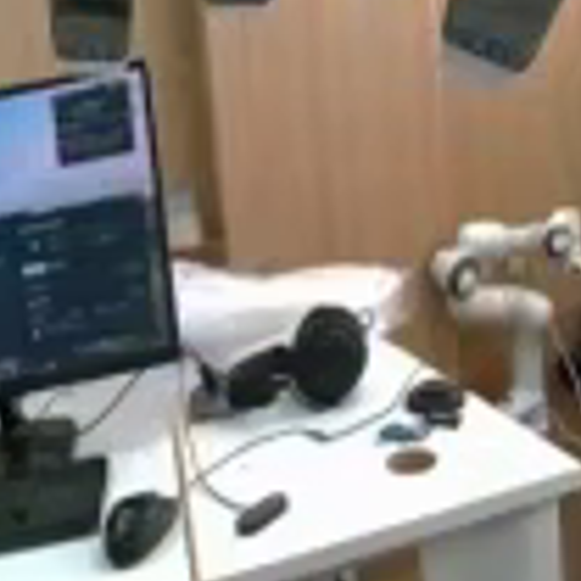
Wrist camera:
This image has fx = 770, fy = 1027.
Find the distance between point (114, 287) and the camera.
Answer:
106 centimeters
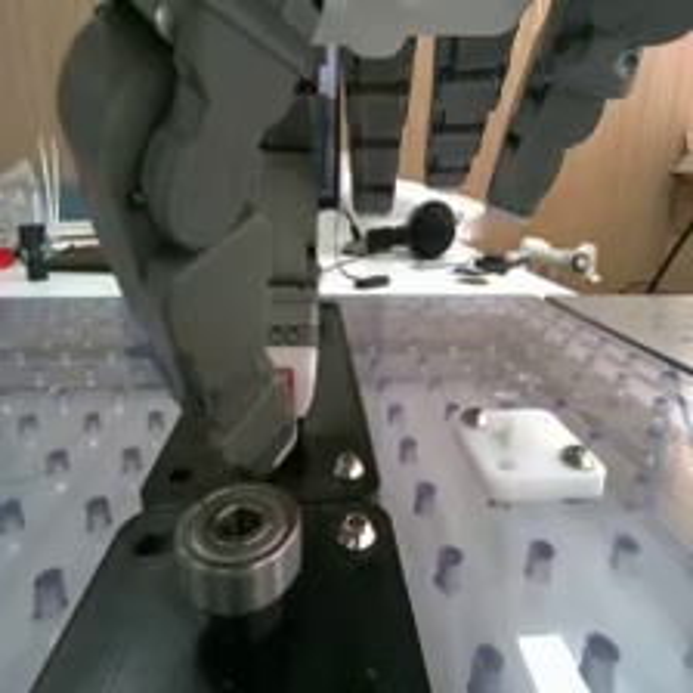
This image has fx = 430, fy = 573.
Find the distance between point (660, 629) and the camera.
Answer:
10 centimeters
